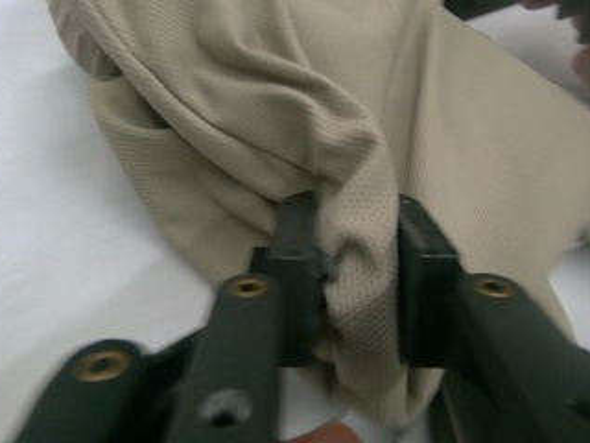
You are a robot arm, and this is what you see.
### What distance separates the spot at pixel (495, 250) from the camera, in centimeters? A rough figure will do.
12 cm

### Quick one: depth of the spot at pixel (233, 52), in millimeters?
110 mm

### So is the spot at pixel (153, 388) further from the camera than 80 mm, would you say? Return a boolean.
False

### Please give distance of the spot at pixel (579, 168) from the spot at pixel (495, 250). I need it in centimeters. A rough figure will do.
5 cm

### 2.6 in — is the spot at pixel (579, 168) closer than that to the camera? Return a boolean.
False

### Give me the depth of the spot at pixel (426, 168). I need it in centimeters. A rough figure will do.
12 cm

